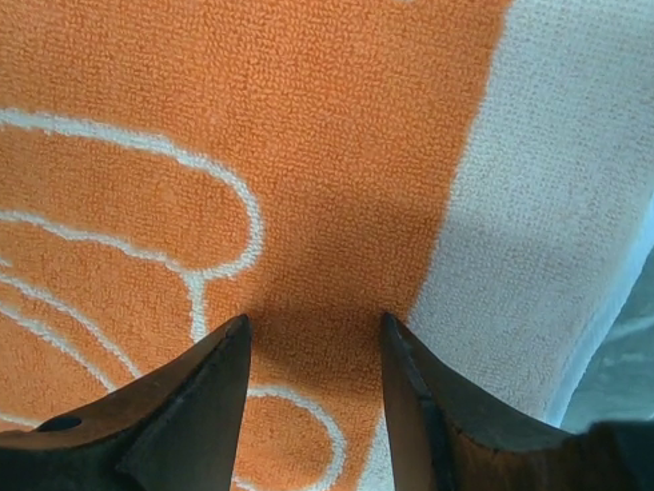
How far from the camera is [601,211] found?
128mm

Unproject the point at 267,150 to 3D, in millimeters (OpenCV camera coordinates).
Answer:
(-15, -24, 133)

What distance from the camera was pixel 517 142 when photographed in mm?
124

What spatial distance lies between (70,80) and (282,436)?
120mm

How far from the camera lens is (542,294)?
13.7 cm

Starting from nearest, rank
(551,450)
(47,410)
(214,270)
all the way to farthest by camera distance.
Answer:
(551,450)
(214,270)
(47,410)

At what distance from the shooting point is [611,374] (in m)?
0.145

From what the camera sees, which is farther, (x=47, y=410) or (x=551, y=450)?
(x=47, y=410)

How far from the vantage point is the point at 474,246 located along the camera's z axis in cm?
13.5

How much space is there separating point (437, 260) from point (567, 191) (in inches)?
1.41

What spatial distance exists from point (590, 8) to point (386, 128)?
5.0cm

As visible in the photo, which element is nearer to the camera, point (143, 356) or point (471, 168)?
point (471, 168)

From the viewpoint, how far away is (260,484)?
0.579ft

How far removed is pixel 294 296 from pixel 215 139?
4.7cm

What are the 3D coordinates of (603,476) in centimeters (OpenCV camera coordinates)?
(1.8, 1.5, 3.3)

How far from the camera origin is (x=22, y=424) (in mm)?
180

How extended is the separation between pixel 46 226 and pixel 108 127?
0.037m

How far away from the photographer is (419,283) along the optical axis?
0.141 meters

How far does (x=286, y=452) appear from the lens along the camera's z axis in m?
0.169

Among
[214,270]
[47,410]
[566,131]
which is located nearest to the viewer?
[566,131]

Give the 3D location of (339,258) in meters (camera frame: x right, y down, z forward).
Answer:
(0.003, 0.004, 0.141)

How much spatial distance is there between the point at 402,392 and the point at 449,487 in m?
0.042

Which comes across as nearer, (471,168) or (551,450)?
(551,450)
